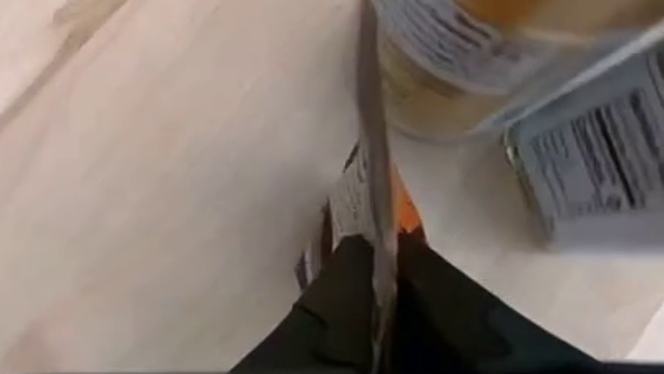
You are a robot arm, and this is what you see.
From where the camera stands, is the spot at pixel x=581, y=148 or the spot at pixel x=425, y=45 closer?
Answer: the spot at pixel x=425, y=45
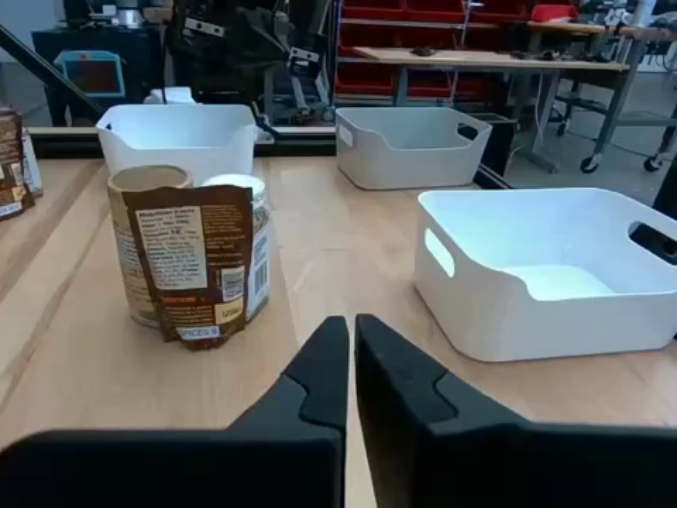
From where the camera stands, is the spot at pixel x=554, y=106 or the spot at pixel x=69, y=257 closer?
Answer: the spot at pixel x=69, y=257
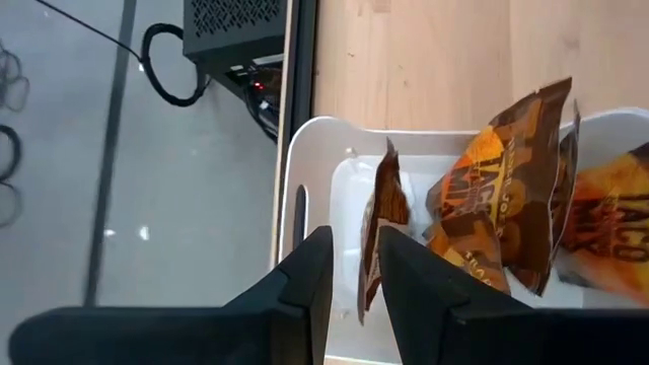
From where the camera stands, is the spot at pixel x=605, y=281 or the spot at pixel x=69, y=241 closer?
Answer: the spot at pixel x=605, y=281
